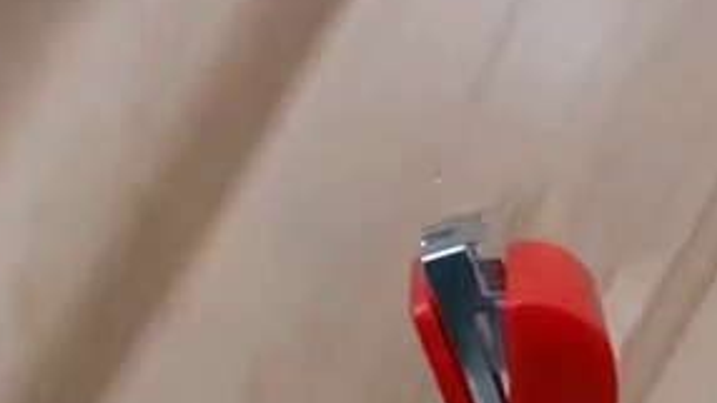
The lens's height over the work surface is 0.174 m.
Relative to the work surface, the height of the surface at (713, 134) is 0.000 m.
